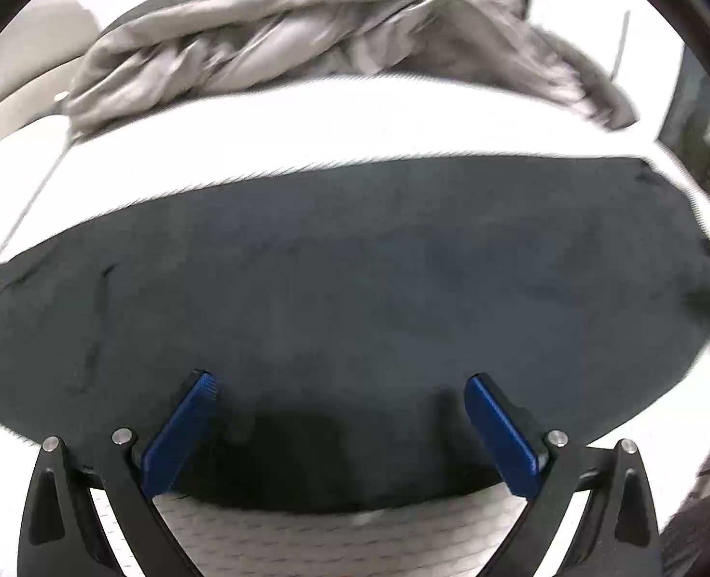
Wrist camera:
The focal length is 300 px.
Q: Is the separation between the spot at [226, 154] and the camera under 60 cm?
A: Yes.
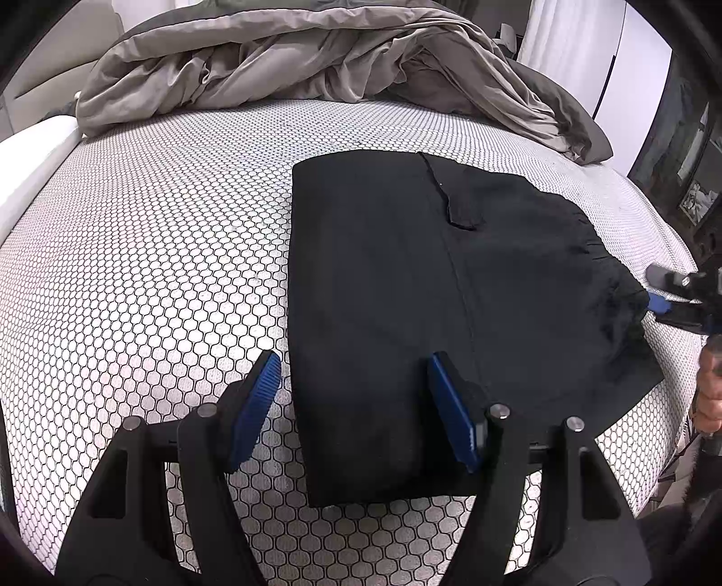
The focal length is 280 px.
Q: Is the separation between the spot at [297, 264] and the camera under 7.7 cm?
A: No.
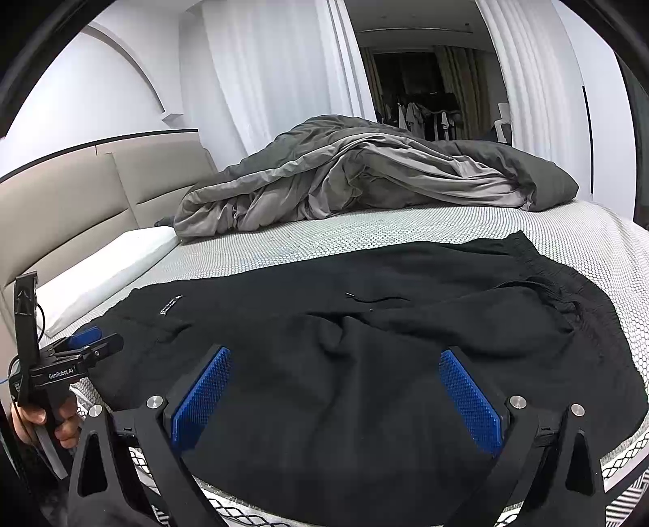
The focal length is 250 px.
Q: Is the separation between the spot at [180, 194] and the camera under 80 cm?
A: No.
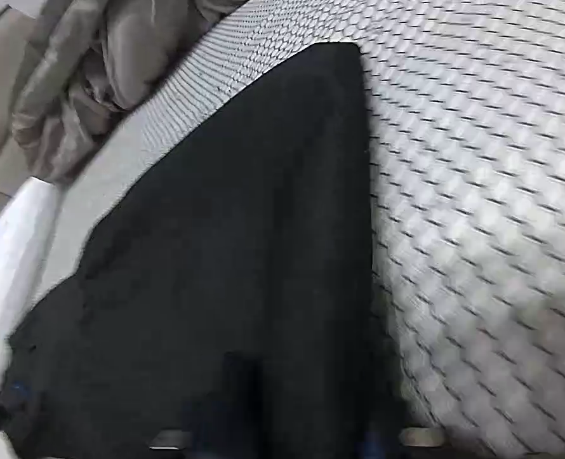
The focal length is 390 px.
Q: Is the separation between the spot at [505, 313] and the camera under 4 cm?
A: No.
